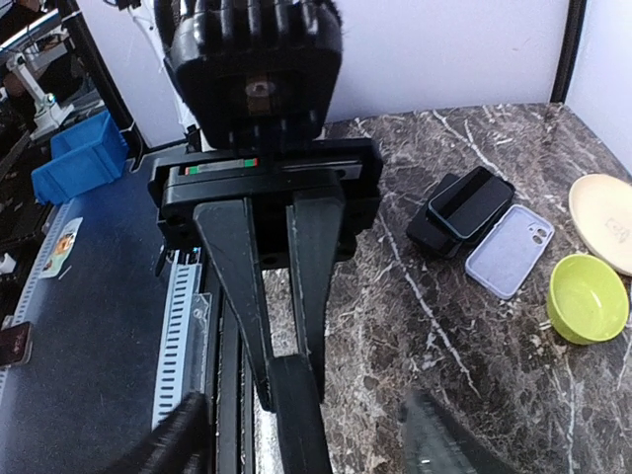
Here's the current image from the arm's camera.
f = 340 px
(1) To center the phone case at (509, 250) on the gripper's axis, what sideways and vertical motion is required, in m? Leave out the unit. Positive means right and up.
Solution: +0.266, -0.098
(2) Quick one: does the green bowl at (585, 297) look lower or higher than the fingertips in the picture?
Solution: higher
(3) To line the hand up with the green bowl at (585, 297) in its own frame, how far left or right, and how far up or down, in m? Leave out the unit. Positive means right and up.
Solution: +0.346, -0.118
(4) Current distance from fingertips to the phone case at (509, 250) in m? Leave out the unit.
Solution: 0.404
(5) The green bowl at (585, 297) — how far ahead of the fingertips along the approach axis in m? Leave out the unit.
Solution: 0.195
